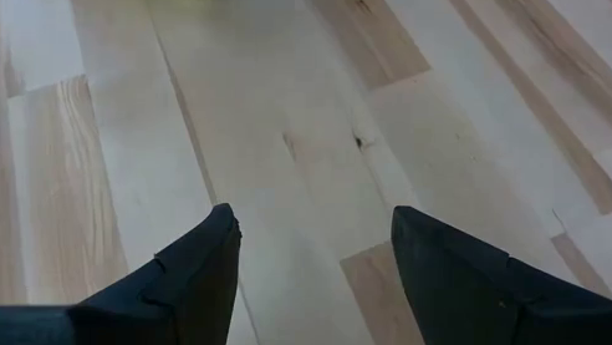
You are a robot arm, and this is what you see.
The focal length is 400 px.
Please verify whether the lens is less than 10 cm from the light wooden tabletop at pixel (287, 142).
no
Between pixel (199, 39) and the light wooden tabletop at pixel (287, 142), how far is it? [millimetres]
84 mm
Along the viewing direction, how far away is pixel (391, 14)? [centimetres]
23.5 cm
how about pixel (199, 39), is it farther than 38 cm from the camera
no
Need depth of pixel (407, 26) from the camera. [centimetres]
23.2 cm
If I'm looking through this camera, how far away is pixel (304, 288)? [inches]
6.8 in
